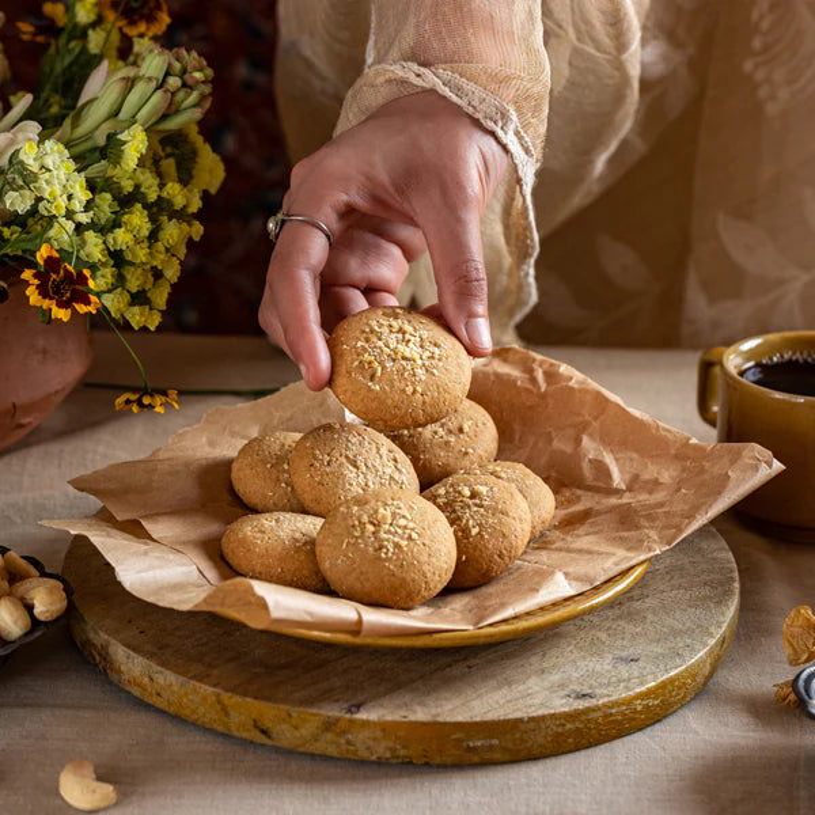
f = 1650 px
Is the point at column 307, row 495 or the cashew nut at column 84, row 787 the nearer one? the cashew nut at column 84, row 787
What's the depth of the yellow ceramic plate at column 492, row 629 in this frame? about 56.4cm
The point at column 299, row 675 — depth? about 57.4cm
